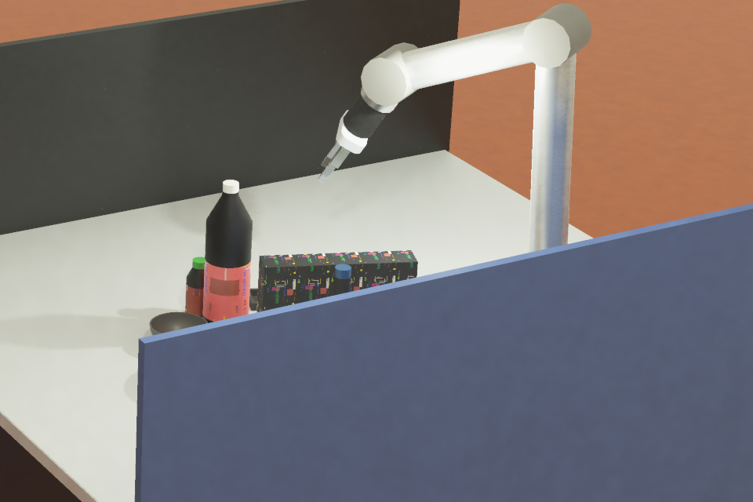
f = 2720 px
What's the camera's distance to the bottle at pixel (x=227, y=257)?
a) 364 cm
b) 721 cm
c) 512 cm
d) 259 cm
c) 512 cm
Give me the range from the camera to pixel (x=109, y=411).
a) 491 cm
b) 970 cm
a) 491 cm
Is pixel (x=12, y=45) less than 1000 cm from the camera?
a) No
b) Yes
b) Yes
